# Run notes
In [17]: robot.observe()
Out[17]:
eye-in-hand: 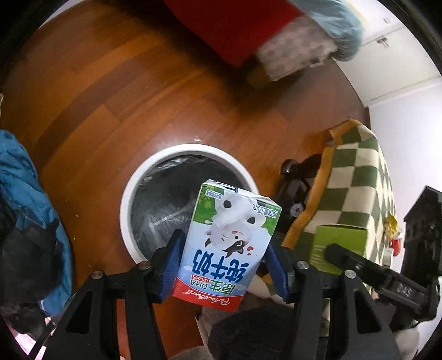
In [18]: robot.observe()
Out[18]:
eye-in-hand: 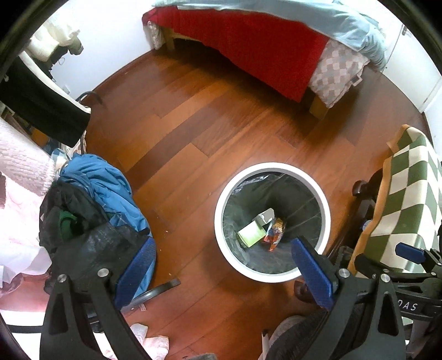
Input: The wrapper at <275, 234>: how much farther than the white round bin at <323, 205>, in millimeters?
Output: 156
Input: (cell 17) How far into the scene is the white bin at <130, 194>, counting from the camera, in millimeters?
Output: 222
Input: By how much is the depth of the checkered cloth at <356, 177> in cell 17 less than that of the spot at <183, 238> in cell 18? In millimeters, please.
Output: 244
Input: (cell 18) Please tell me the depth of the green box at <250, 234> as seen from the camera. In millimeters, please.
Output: 476
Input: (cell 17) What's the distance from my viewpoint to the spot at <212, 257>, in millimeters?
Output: 91
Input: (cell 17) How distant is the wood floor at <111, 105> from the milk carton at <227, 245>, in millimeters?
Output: 614
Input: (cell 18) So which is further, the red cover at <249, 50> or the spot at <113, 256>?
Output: red cover at <249, 50>
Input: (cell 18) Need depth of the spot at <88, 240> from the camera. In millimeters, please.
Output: 307
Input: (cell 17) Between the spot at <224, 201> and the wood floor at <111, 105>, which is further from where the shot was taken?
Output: wood floor at <111, 105>
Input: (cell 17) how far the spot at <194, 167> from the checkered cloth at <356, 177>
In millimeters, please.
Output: 393
